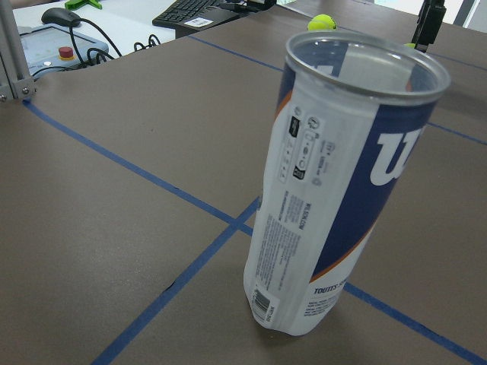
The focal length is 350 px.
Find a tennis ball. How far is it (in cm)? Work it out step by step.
Position in the image: (322, 22)
Opposite edges: (309, 22), (334, 21)
Size in the image = sqrt((334 - 309)**2 + (22 - 21)**2) = 25 px
Physical size ~ 5.5 cm
Depth = focal length * physical size / size in the image = 350 * 5.5 / 25 = 77.0 cm
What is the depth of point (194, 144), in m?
0.464
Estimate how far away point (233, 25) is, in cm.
86.7
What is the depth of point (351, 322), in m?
0.295
